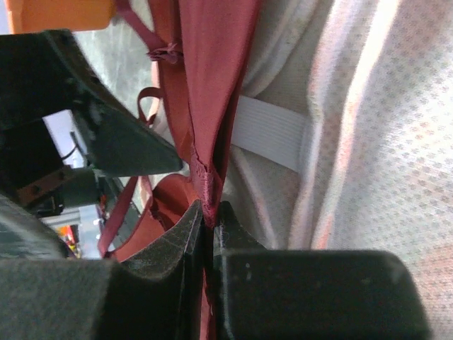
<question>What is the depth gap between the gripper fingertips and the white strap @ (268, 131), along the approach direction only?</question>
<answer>1.4 inches</answer>
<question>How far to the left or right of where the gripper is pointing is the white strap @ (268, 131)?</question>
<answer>1.1 inches right</answer>
